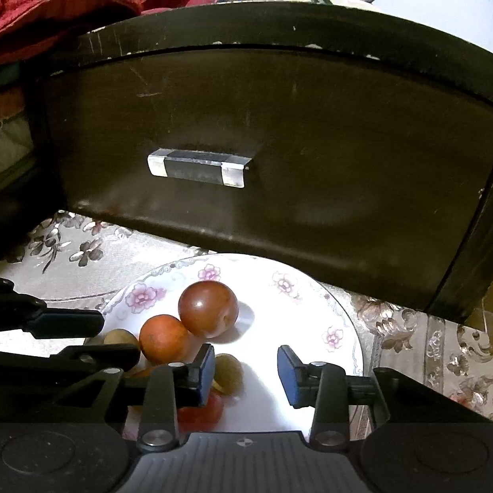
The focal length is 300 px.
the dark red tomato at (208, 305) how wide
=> approximately 4.0 cm
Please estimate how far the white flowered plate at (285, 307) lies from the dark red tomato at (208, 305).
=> approximately 6.3 cm
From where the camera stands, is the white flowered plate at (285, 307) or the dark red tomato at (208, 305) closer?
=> the dark red tomato
